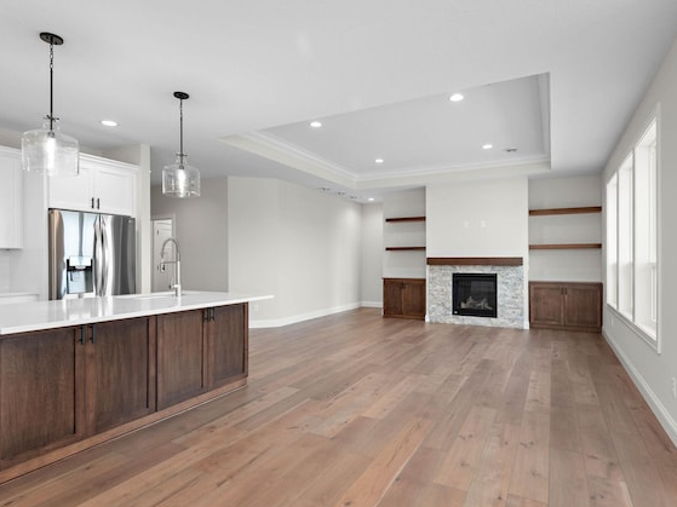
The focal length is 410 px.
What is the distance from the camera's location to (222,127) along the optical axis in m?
4.51

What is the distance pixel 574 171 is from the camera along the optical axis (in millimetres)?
6383

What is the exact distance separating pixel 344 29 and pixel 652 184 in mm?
3238

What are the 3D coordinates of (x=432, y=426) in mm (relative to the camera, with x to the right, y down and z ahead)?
(690, 1259, 2925)

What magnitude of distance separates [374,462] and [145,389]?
5.76 ft

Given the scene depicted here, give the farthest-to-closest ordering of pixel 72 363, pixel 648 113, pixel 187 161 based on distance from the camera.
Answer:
pixel 187 161, pixel 648 113, pixel 72 363

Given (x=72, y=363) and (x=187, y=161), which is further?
(x=187, y=161)

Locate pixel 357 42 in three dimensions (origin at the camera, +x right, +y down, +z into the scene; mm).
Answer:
(134, -1426, 2743)

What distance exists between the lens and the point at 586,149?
5.13 m

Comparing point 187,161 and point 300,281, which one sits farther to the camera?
point 300,281

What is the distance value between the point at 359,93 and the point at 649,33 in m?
2.09

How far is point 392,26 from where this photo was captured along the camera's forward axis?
253 centimetres

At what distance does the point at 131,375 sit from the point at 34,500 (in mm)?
909

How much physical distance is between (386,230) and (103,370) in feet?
21.8

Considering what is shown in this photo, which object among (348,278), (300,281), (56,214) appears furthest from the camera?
(348,278)

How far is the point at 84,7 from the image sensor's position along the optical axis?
240cm

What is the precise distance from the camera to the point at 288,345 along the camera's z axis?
5.67m

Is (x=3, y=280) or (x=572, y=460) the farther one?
(x=3, y=280)

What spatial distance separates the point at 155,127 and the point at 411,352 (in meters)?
3.99

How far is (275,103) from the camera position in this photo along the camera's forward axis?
12.6 feet

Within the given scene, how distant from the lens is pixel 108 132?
4673 mm

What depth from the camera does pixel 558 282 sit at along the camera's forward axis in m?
6.73

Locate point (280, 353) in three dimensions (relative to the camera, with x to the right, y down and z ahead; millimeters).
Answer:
(-731, 1275, 5183)
